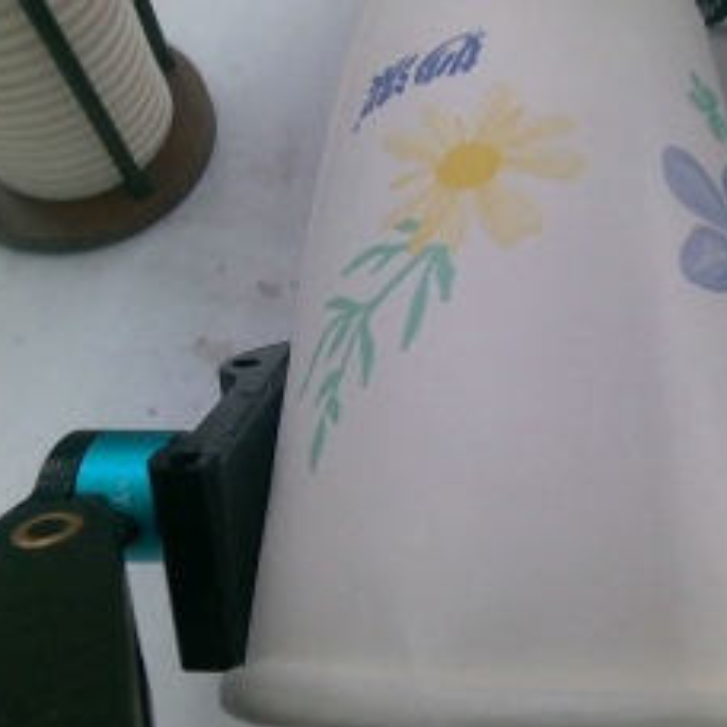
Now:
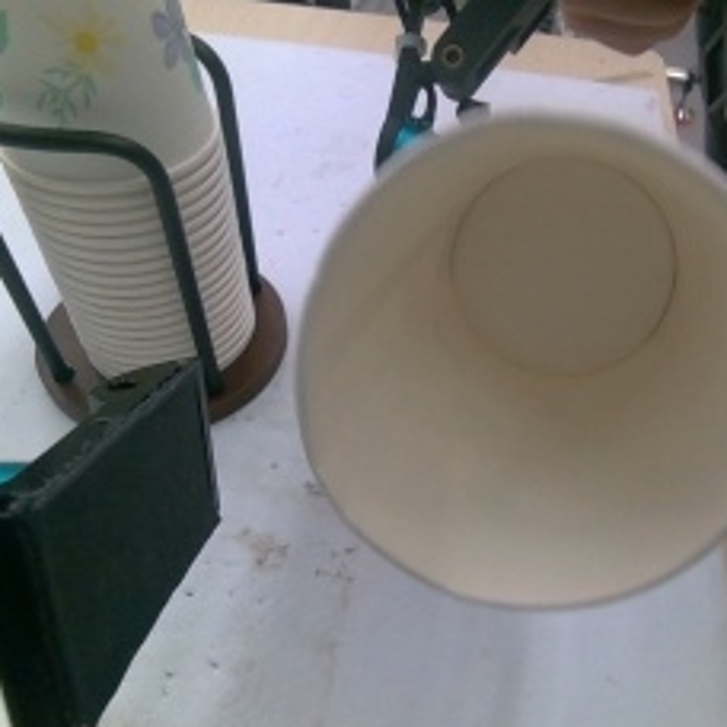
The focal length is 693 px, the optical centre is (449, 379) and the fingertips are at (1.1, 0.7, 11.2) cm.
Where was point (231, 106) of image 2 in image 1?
out of view
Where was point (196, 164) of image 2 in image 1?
out of view
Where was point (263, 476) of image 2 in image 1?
[210, 281]
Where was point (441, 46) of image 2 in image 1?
out of view
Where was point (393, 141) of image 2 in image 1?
out of view
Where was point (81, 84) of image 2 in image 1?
out of view
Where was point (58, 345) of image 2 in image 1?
out of view
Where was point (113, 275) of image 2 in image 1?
out of view
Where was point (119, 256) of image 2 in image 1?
out of view
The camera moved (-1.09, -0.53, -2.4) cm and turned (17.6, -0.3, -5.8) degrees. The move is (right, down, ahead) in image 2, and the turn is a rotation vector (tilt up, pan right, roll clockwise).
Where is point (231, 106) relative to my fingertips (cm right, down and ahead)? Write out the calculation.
Match in image 1: out of view, so can't triangulate
Estimated depth: about 26.0 cm
Right of the camera = (x - centre x) * depth / focal length = (231 - 449) * 26.0 / 693 = -8.2 cm
Down from the camera = (y - centre y) * depth / focal length = (106 - 379) * 26.0 / 693 = -10.2 cm
Offset = (right, down, depth) - fingertips = (-8.2, -10.2, 26.0) - (1.1, 0.7, 11.2) = (-9.3, -10.9, 14.8) cm
Between the fingers? no
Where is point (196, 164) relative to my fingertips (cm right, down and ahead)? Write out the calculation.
Match in image 1: out of view, so can't triangulate
Estimated depth: about 23.2 cm
Right of the camera = (x - centre x) * depth / focal length = (196 - 449) * 23.2 / 693 = -8.5 cm
Down from the camera = (y - centre y) * depth / focal length = (164 - 379) * 23.2 / 693 = -7.2 cm
Offset = (right, down, depth) - fingertips = (-8.5, -7.2, 23.2) - (1.1, 0.7, 11.2) = (-9.6, -7.9, 12.0) cm
Between the fingers? no
